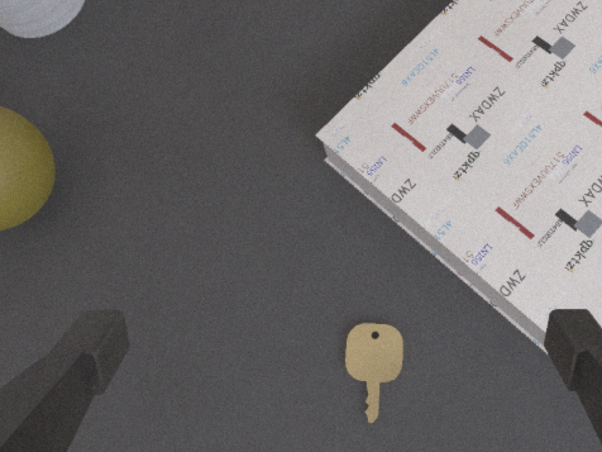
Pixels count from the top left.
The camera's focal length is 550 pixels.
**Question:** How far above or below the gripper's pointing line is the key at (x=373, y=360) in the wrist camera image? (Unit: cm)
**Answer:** down by 9.2 cm

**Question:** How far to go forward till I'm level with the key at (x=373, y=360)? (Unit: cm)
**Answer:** 10.6 cm

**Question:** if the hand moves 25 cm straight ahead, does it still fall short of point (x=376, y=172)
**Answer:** no

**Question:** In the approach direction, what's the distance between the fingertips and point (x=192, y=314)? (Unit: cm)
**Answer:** 13.3 cm

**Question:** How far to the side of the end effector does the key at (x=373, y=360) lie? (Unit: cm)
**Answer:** right by 1.5 cm

